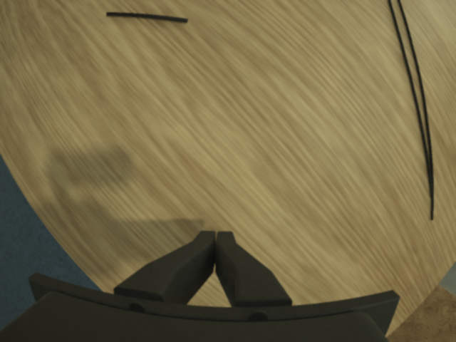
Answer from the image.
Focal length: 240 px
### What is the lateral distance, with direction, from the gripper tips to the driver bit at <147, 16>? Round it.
left 6 centimeters

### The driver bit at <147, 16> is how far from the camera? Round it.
15 centimeters

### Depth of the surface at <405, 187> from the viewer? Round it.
16 centimeters

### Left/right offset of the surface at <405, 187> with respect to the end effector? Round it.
right 16 centimeters

